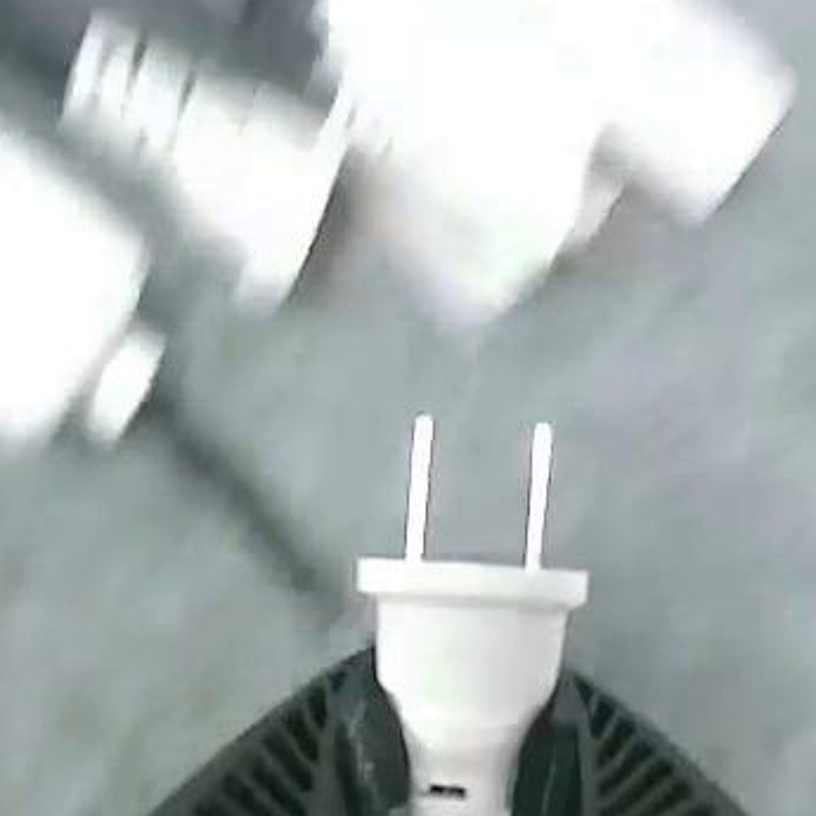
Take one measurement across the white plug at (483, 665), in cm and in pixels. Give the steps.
Physical size ≈ 2.1 cm
Endpoints: (380, 684), (561, 652)
Size in pixels = √((561 - 380)² + (684 - 652)²) = 184 px
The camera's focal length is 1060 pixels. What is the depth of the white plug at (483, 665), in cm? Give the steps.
Distance from the camera = focal length × physical size / size in pixels = 1060 × 2.1 / 184 = 12.1 cm
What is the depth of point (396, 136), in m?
0.175
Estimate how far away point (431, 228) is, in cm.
18.1
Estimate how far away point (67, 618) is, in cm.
15.6
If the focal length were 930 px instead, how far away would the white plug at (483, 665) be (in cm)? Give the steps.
Distance from the camera = focal length × physical size / size in pixels = 930 × 2.1 / 184 = 10.6 cm
